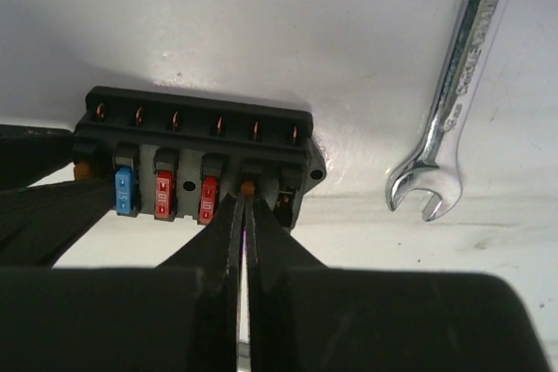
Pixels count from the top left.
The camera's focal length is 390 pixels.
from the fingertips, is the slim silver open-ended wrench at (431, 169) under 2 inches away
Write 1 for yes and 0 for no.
0
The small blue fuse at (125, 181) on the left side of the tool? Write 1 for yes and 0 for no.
1
